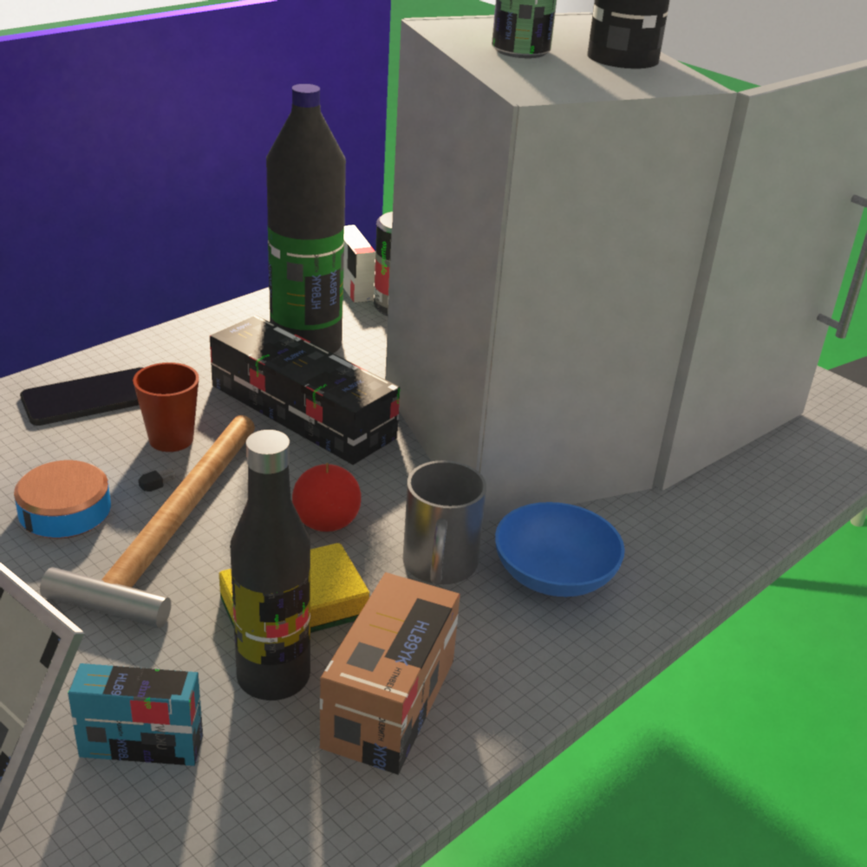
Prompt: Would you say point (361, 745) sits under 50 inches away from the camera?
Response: Yes

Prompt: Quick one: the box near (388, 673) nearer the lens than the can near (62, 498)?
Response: Yes

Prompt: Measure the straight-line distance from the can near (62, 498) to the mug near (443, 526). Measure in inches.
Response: 14.1

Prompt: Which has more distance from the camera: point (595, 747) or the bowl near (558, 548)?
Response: point (595, 747)

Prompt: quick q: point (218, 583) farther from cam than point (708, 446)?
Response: No

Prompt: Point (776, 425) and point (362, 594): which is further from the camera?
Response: point (776, 425)

